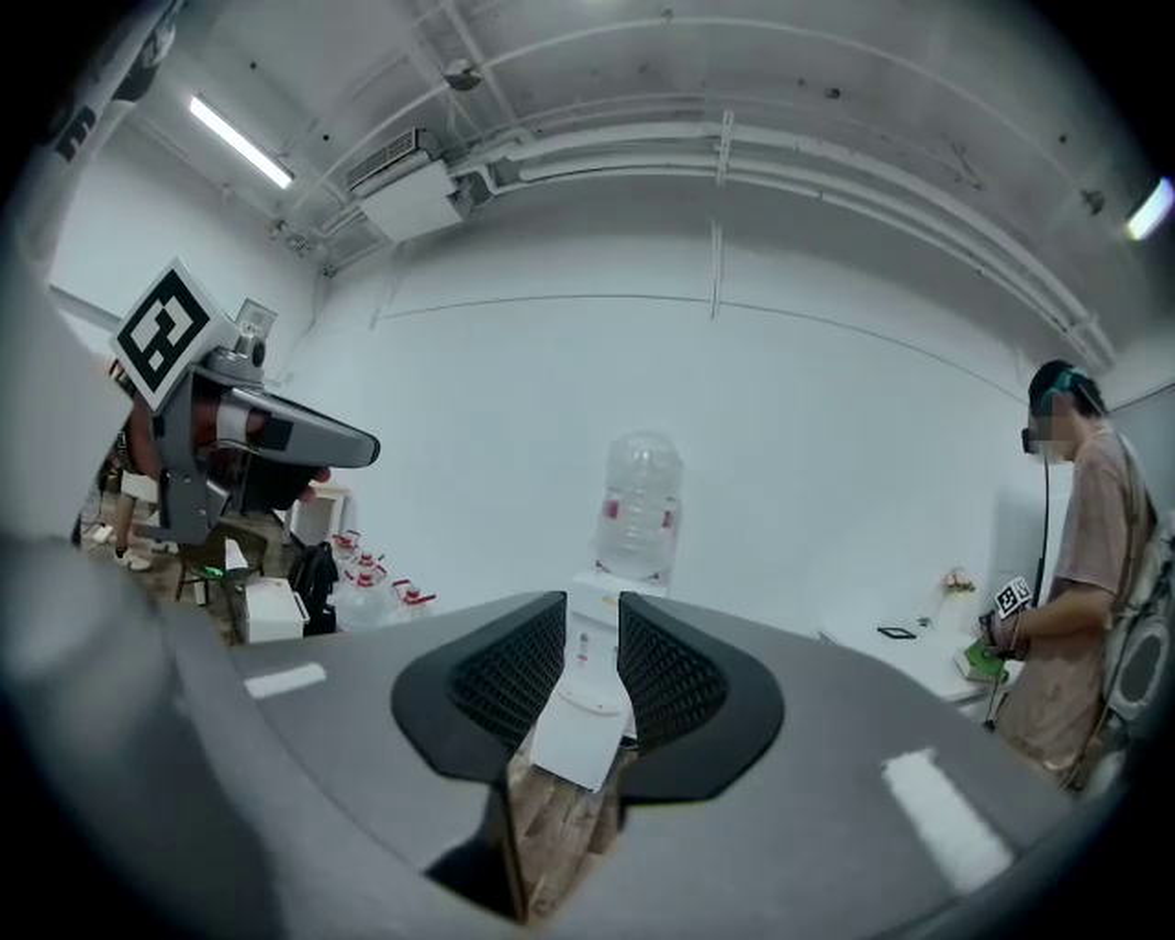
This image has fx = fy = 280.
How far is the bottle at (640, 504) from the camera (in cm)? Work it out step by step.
Actual size ≈ 23.7 cm
Opposite edges: (605, 501), (678, 509)
Apparent size = √((678 - 605)² + (509 - 501)²) = 73 px
Depth = focal length × actual size / apparent size = 280 × 23.7 / 73 = 90.9 cm
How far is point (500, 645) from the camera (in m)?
0.072
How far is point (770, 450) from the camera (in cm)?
97.9
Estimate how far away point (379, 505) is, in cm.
143.4
